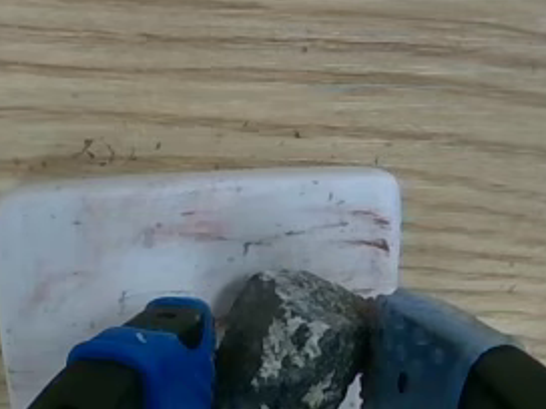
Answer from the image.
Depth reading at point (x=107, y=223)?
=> 0.113 m
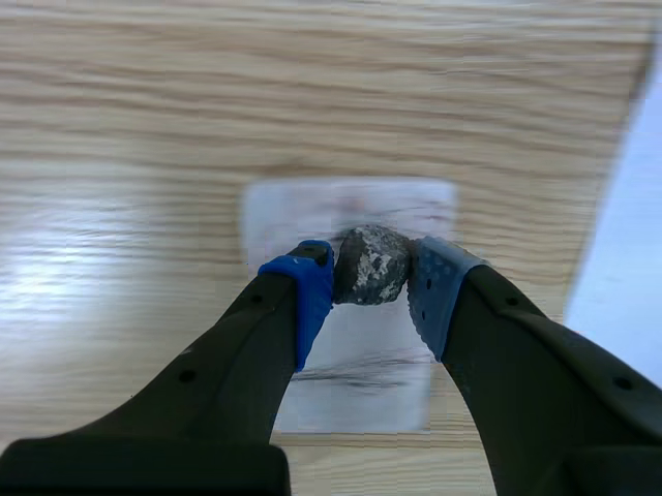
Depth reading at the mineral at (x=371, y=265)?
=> 0.123 m
